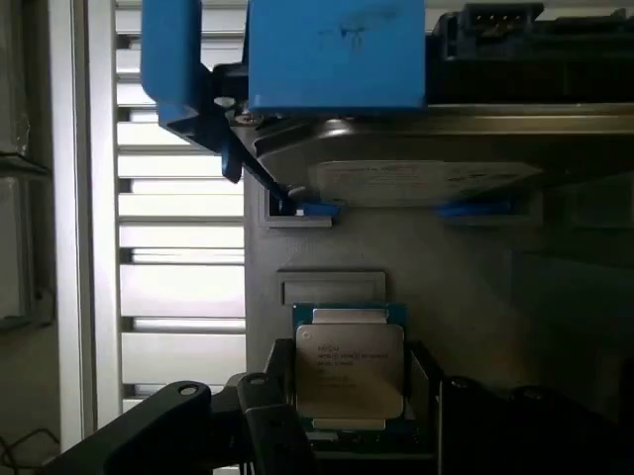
> is the surface at [489, 253] further away than 0.3m from cam
Write 1 for yes and 0 for no.
0
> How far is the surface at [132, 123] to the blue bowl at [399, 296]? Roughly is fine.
I can't tell, because I don't see any blue bowl.
